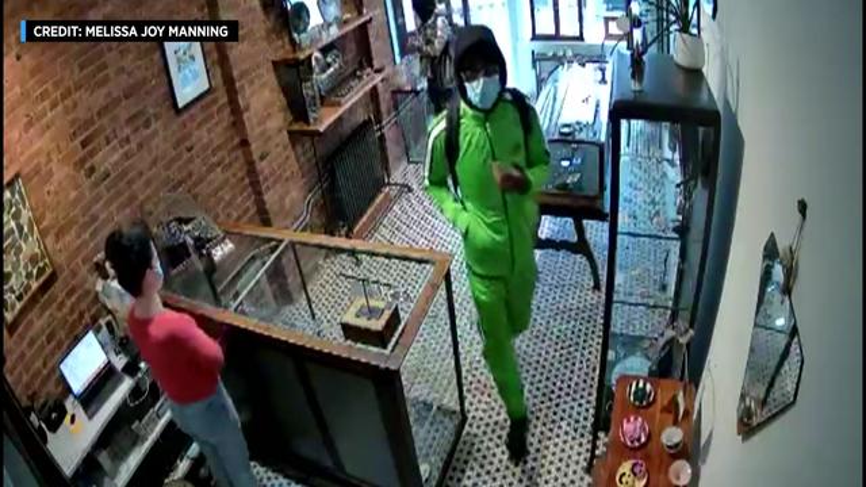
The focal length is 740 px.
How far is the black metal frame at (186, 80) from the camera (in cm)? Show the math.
Opposite edges: (167, 41), (182, 109)
Physical size ≈ 35.6 cm
Apparent size = √((182 - 167)² + (109 - 41)²) = 70 px
Depth = focal length · physical size / apparent size = 740 · 35.6 / 70 = 376.3 cm
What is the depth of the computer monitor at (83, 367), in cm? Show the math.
Opposite edges: (92, 330), (77, 397)
Physical size ≈ 29.3 cm
Apparent size = √((92 - 77)² + (397 - 330)²) = 69 px
Depth = focal length · physical size / apparent size = 740 · 29.3 / 69 = 314.2 cm
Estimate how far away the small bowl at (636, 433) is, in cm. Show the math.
Opposite edges: (634, 414), (634, 449)
Physical size ≈ 11.7 cm
Apparent size = 449 - 414 = 35 px
Depth = focal length · physical size / apparent size = 740 · 11.7 / 35 = 247.4 cm
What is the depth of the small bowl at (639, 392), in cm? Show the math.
Opposite edges: (641, 377), (641, 408)
Physical size ≈ 10.8 cm
Apparent size = 408 - 377 = 31 px
Depth = focal length · physical size / apparent size = 740 · 10.8 / 31 = 257.8 cm
